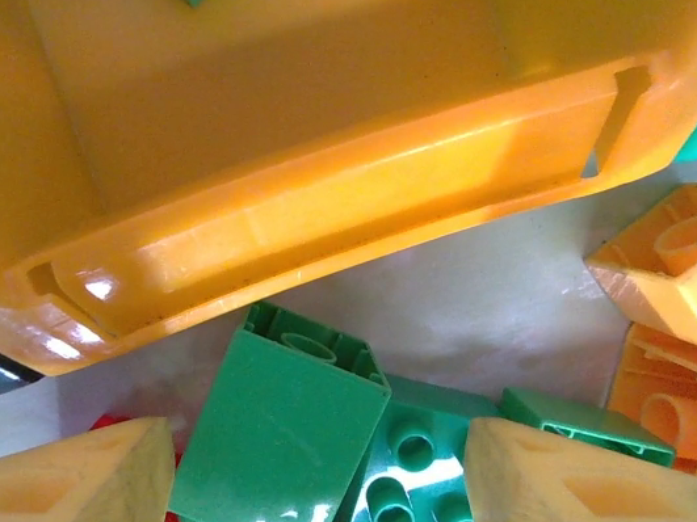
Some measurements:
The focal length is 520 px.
Q: If the green cube at (404, 513) tows the green brick at (299, 394) behind it, which way is the pair heading in the image, left or right?
A: right
Q: If the robot collected items in top-down order as shown in the photo, which of the green brick at (299, 394) or the green cube at (404, 513) would be collected later?
A: the green cube
Q: Suppose wrapping paper unrolled sideways across the frame reached the green brick at (299, 394) first and the green cube at (404, 513) second. Which edge, right or left, did it start at?
A: left
Q: With pixel rows counted downward from the top edge, which has the larger row number, the green brick at (299, 394) or the green cube at (404, 513)?
A: the green cube
Q: If I add a logo on one half, which half keeps it off the part of the orange bin at (126, 164), left or right?
A: right
